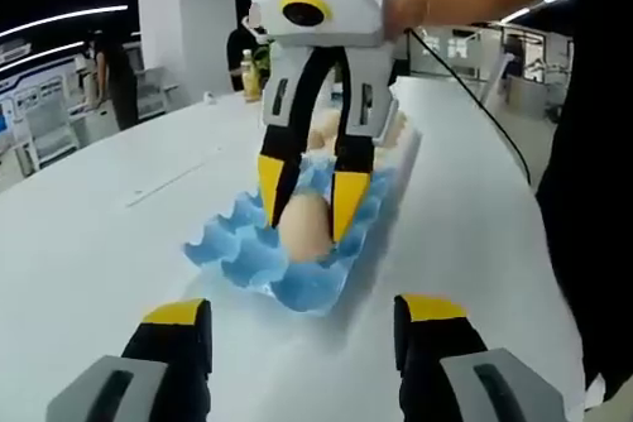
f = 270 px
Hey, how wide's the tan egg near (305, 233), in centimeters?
3.3 cm
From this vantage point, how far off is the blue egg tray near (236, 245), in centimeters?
22.2 cm
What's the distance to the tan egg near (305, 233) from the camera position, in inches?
6.6 in
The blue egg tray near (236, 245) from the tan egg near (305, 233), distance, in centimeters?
8.2 cm
